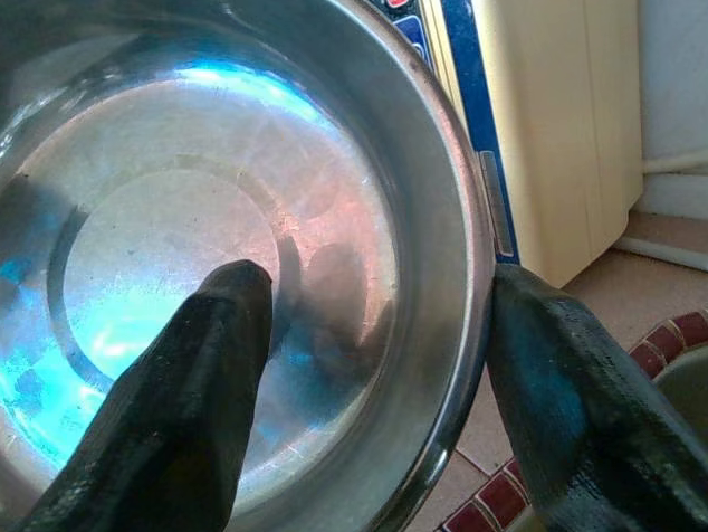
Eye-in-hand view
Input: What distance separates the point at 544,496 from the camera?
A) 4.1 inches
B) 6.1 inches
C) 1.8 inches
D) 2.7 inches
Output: D
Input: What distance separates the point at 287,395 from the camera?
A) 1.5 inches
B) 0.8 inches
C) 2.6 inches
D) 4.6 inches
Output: D
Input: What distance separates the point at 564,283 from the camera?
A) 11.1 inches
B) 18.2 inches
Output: A
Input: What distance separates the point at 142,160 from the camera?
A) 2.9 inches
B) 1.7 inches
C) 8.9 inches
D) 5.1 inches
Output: D
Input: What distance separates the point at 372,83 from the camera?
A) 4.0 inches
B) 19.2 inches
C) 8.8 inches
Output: A
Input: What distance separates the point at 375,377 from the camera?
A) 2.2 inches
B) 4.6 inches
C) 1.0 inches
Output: B
